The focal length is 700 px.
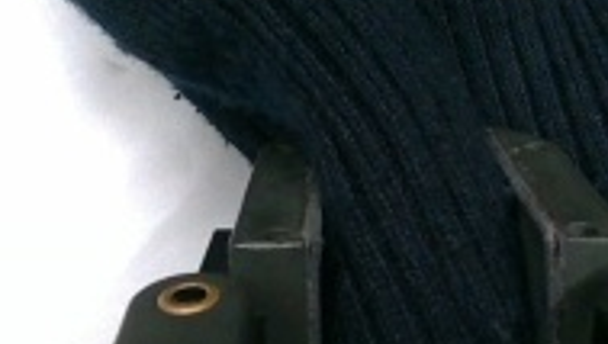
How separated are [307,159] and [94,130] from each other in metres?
0.04

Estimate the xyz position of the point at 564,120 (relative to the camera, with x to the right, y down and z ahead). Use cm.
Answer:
(4.3, -0.9, 11.3)

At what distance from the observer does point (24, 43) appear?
128 millimetres

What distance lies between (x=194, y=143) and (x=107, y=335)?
3.6cm

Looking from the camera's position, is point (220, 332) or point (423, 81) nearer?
point (220, 332)

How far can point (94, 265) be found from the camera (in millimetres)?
120

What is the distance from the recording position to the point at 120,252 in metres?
0.12

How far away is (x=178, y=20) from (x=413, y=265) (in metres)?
0.05

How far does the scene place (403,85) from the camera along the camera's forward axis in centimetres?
10.4

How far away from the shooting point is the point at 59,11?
129mm

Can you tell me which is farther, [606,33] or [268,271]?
[606,33]

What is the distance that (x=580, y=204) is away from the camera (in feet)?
0.29

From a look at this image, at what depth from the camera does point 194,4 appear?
0.358ft

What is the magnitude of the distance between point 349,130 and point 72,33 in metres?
0.06

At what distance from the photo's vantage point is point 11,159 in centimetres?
12.5

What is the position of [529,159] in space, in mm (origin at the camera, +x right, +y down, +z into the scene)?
(33, -2, 101)

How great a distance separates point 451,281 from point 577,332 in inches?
0.72

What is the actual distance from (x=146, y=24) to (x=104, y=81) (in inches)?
0.82

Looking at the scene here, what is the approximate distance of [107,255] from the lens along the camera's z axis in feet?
0.40

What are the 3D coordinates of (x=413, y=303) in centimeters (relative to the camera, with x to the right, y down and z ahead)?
(1.5, 1.8, 9.3)
